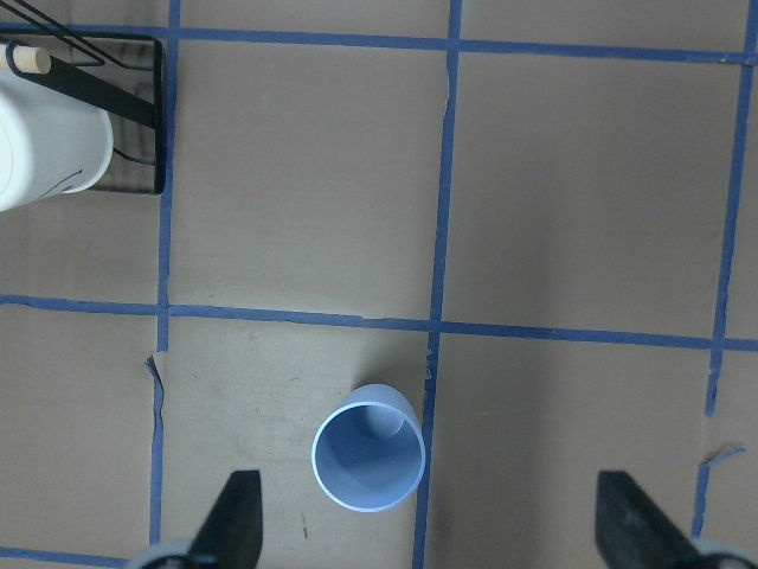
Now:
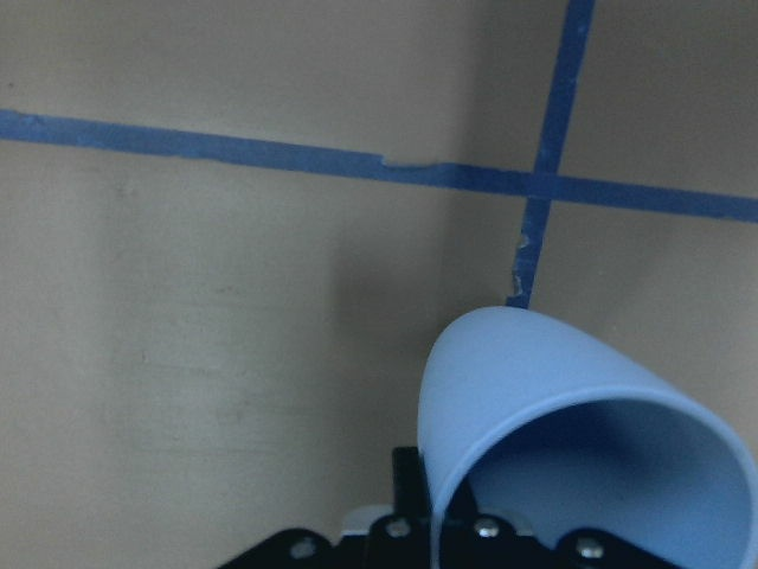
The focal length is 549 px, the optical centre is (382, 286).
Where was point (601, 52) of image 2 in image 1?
[453, 268]
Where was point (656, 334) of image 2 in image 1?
[504, 396]
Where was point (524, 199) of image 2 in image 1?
[427, 332]
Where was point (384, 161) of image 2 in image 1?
[363, 318]
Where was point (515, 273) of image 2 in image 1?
[427, 367]
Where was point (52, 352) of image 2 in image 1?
[217, 410]
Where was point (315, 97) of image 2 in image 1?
[332, 294]
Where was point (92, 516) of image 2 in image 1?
hidden
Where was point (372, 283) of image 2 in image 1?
[360, 374]
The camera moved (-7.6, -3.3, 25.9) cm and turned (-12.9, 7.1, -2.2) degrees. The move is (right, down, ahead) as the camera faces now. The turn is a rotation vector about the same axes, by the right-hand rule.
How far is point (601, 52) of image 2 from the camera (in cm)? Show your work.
In image 1: (453, 268)
Lens distortion: small
Corrected for the turn = (453, 268) rotated by (12.9, -7.1, 2.2) degrees = (389, 143)
Disparity in x = 389 − 601 = -212 px
Pixels from centre = 389 − 382 = 7 px
Depth = (focal length × move right − pixels from centre × move ahead) / disparity = (549 × (-7.6) − 7 × 25.9) / (-212) = (-4172.4 − 181.3) / (-212) = -4353.7 / (-212) = 20.5 cm
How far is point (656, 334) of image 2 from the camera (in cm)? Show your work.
In image 1: (504, 396)
Lens distortion: small
Corrected for the turn = (504, 396) rotated by (12.9, -7.1, 2.2) degrees = (430, 273)
Disparity in x = 430 − 656 = -226 px
Pixels from centre = 430 − 382 = 48 px
Depth = (focal length × move right − pixels from centre × move ahead) / disparity = (549 × (-7.6) − 48 × 25.9) / (-226) = (-4172.4 − 1243.2) / (-226) = -5415.6 / (-226) = 24.0 cm
